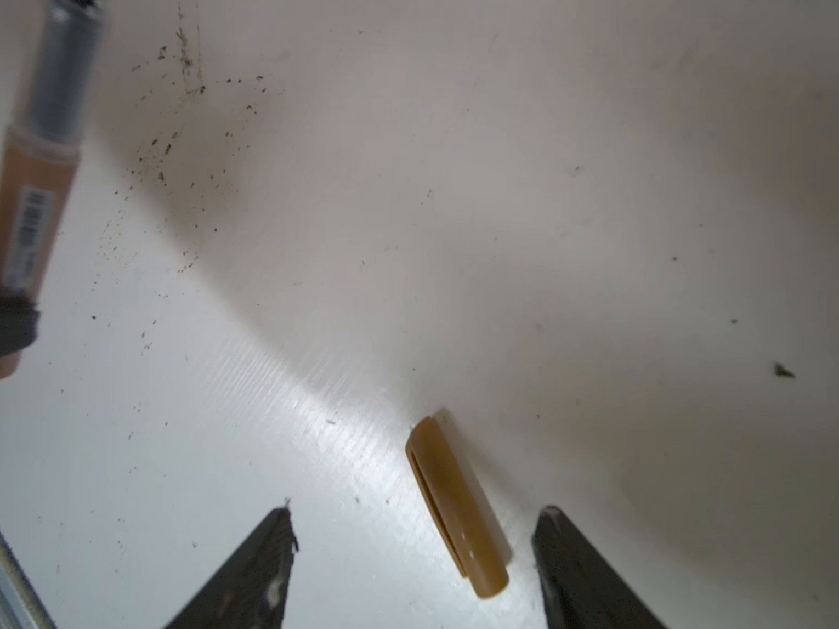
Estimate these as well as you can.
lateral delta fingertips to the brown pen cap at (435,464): 0.9 centimeters right.
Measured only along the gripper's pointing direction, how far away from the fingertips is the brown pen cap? About 3.6 centimeters.
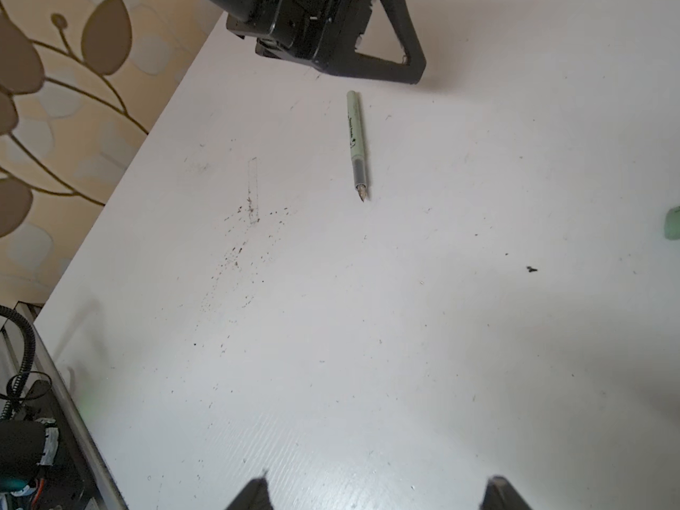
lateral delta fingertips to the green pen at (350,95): 2.4 centimeters left.
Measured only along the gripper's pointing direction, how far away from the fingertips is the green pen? About 33.1 centimeters.
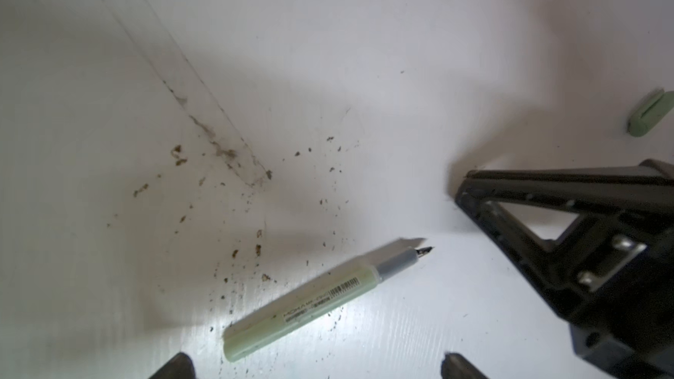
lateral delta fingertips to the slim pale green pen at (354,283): 1.9 centimeters right.
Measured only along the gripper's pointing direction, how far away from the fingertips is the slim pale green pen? About 4.7 centimeters.
